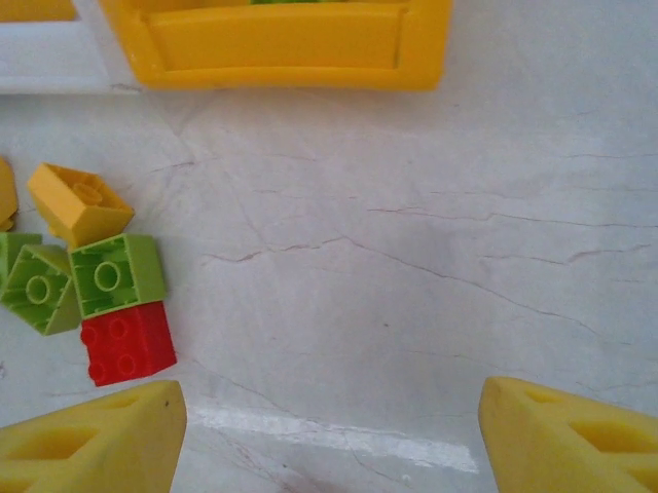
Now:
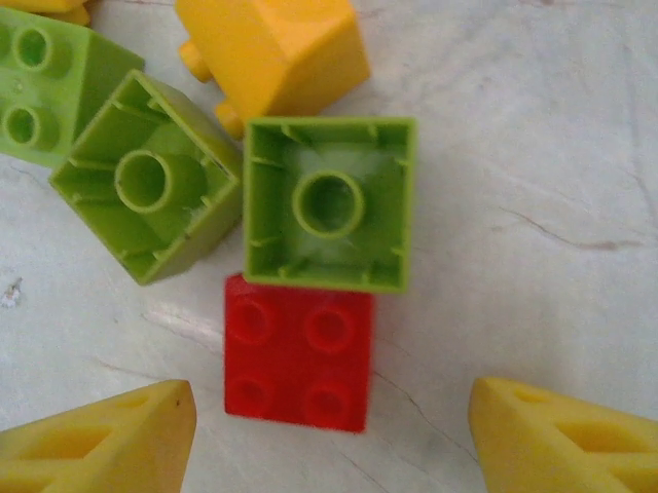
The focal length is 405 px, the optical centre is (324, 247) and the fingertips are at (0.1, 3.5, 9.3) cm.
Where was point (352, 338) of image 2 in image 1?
[128, 329]
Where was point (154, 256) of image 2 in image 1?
[47, 320]
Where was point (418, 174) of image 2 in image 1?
[165, 249]
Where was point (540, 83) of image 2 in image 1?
[200, 196]
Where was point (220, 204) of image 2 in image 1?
[67, 289]
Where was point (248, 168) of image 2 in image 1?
[73, 271]
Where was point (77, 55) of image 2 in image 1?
[3, 245]
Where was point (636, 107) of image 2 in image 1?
[238, 195]
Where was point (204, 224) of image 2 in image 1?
[64, 300]
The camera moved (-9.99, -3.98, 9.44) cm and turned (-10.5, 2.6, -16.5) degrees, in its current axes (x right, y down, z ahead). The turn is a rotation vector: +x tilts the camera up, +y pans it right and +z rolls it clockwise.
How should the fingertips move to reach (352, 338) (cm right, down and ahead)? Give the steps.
In image 1: (128, 329)
Lens distortion: small
With the camera's turn undone = (128, 329) rotated by (10.5, -2.6, 16.5) degrees = (102, 193)
Shift in x = 102 - 352 = -250 px
Pixels from centre = 102 - 324 = -222 px
Depth = (focal length * move right - pixels from centre * move ahead) / shift = (405 * (-9.99) - (-222) * 9.44) / (-250) = (-4045.95 - (-2095.68)) / (-250) = -1950.27 / (-250) = 7.8 cm
Right of the camera = (x - centre x) * depth / focal length = (352 - 324) * 7.8 / 405 = 0.5 cm
Down from the camera = (y - centre y) * depth / focal length = (338 - 247) * 7.8 / 405 = 1.8 cm
Offset = (right, down, depth) - fingertips = (0.5, 1.8, 7.8) - (0.1, 3.5, 9.3) = (0.4, -1.7, -1.5) cm
Between the fingers? no
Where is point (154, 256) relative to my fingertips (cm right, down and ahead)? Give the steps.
In image 1: (47, 320)
Lens distortion: small
With the camera's turn undone = (47, 320) rotated by (10.5, -2.6, 16.5) degrees = (20, 160)
Shift in x = 20 - 154 = -134 px
Pixels from centre = 20 - 324 = -304 px
Depth = (focal length * move right - pixels from centre * move ahead) / shift = (405 * (-9.99) - (-304) * 9.44) / (-134) = (-4045.95 - (-2869.76)) / (-134) = -1176.19 / (-134) = 8.8 cm
Right of the camera = (x - centre x) * depth / focal length = (154 - 324) * 8.8 / 405 = -3.7 cm
Down from the camera = (y - centre y) * depth / focal length = (256 - 247) * 8.8 / 405 = 0.2 cm
Offset = (right, down, depth) - fingertips = (-3.7, 0.2, 8.8) - (0.1, 3.5, 9.3) = (-3.8, -3.3, -0.5) cm
Between the fingers? no
